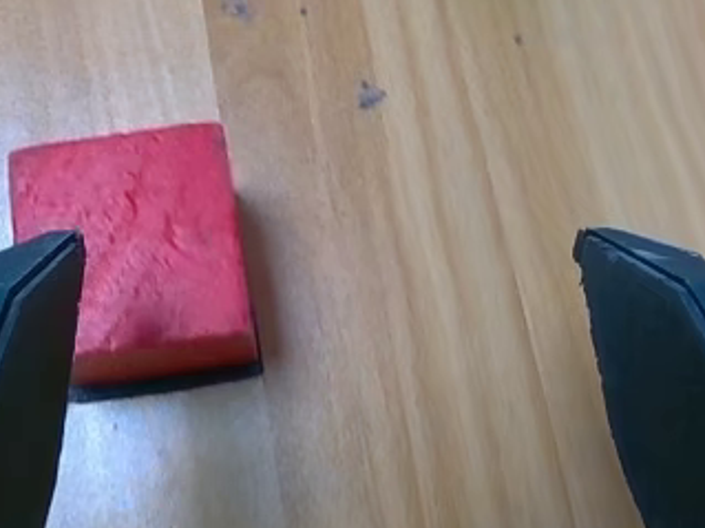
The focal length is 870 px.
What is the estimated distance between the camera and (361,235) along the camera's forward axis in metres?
0.194

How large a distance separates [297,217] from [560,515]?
3.22 inches

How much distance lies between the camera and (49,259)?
105 millimetres

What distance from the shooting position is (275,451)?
0.181 m

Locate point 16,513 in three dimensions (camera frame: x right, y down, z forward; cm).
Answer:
(-3.5, 2.6, 8.8)

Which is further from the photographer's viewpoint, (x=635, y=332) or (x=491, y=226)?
(x=491, y=226)

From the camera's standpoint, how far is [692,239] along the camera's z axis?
20.1 centimetres

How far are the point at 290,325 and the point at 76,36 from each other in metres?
0.086

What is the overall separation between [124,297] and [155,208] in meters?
0.017

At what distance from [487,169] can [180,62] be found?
0.245 ft

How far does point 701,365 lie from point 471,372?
9.8 centimetres

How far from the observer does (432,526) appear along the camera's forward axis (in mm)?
180

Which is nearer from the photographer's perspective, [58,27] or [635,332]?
[635,332]

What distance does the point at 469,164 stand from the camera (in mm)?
200

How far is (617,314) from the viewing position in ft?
0.364

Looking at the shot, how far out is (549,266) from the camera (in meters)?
0.196

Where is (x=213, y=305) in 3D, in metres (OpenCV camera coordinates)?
(-0.024, 0.007, 0.148)

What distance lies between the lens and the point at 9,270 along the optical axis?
9.9 centimetres

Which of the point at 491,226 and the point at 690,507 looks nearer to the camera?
the point at 690,507

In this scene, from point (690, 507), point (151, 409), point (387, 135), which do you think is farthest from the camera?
point (387, 135)

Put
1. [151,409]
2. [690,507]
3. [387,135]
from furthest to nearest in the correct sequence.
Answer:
[387,135] > [151,409] > [690,507]

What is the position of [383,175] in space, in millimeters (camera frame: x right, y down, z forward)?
(7, -20, 198)

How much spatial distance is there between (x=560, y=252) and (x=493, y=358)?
28 mm
